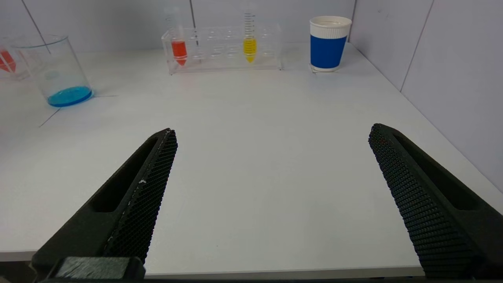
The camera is 21 cm above the table.
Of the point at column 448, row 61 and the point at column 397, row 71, the point at column 448, row 61 is higher.
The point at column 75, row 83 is 3 cm above the table.
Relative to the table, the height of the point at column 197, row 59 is 2 cm.
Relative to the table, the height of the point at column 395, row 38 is 7 cm.
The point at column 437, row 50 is 9 cm above the table.
